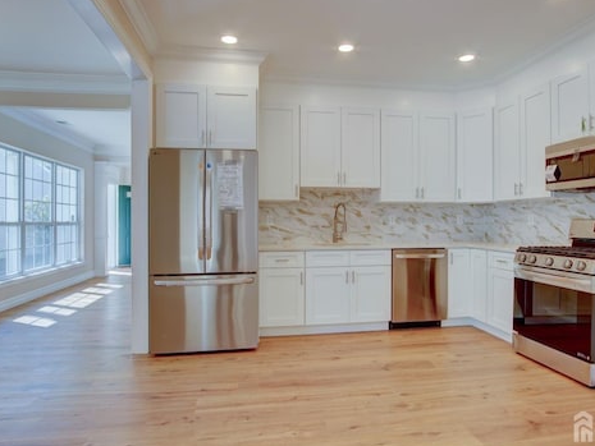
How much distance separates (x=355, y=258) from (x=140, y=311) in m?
2.06

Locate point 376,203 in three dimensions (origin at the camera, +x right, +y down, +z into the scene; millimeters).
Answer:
(913, -221, 4624)

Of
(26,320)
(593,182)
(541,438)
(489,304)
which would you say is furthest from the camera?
(26,320)

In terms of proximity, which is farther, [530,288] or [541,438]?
[530,288]

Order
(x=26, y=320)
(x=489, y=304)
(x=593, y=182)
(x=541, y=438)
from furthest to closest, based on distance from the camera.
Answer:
(x=26, y=320) → (x=489, y=304) → (x=593, y=182) → (x=541, y=438)

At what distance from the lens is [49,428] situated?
2.26 meters

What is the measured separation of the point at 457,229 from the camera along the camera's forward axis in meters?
4.80

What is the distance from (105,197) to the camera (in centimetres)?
822

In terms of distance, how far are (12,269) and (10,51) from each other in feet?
10.5

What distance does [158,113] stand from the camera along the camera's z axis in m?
3.54

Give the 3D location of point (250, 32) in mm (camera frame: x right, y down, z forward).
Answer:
(-378, -1528, 3225)

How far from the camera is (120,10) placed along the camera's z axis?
2.65 meters

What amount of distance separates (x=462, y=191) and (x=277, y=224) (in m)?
2.07

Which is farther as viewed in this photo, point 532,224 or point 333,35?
point 532,224

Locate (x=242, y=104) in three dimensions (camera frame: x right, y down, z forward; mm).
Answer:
(-496, -1076, 3642)

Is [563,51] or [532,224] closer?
[563,51]

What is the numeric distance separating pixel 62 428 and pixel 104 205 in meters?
6.68

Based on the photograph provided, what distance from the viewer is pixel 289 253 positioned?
3923mm

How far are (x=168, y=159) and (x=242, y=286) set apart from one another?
1.26 metres

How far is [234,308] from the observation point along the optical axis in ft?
11.5

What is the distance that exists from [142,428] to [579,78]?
397 centimetres

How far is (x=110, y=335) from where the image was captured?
400 centimetres

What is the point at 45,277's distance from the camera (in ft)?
20.3
